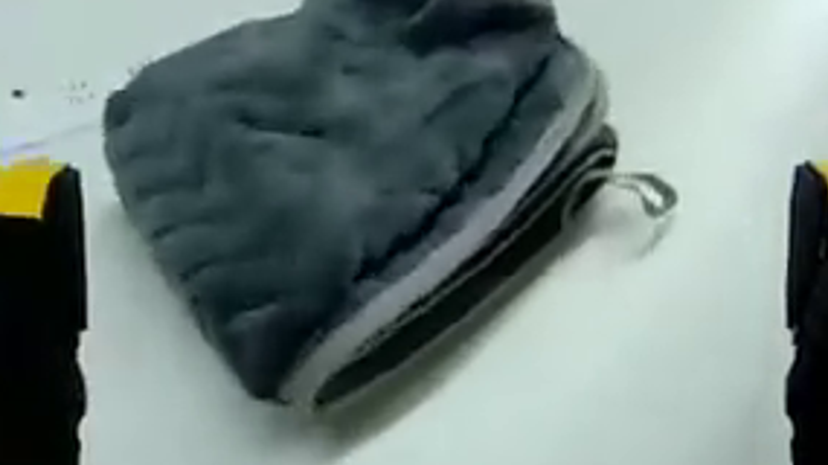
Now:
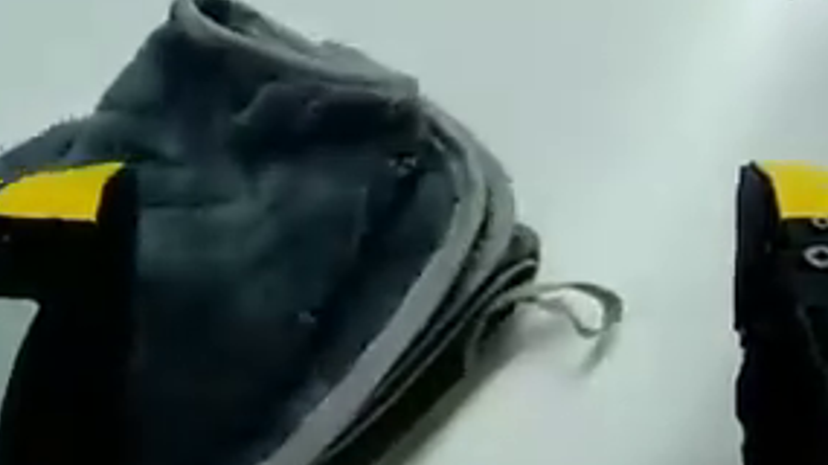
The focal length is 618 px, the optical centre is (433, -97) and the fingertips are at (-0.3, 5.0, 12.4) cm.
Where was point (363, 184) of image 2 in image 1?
[513, 60]
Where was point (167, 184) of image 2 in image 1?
[355, 58]
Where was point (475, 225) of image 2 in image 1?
[584, 103]
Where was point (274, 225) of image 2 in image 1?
[439, 91]
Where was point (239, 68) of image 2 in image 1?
out of view
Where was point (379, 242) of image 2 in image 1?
[517, 106]
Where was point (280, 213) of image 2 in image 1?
[446, 81]
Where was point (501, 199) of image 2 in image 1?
[602, 91]
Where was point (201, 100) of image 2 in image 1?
[377, 8]
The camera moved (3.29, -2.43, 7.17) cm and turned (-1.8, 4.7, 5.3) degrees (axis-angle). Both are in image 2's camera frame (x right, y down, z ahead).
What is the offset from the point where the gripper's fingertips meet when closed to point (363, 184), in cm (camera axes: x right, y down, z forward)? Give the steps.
In image 1: (513, 60)
Lens distortion: too large to triangulate
Depth by eye: about 14.1 cm
Right of the camera: about -1.7 cm
Down from the camera: about 7.0 cm
Offset = (right, down, depth) - fingertips = (-1.7, 7.0, 14.1) - (-0.3, 5.0, 12.4) = (-1.4, 2.0, 1.7) cm
Between the fingers? no
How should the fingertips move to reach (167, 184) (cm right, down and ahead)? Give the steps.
In image 1: (355, 58)
Lens distortion: too large to triangulate
Depth by eye: about 14.6 cm
Right of the camera: about -7.3 cm
Down from the camera: about 7.7 cm
Offset = (right, down, depth) - fingertips = (-7.3, 7.7, 14.6) - (-0.3, 5.0, 12.4) = (-7.0, 2.7, 2.2) cm
Between the fingers? no
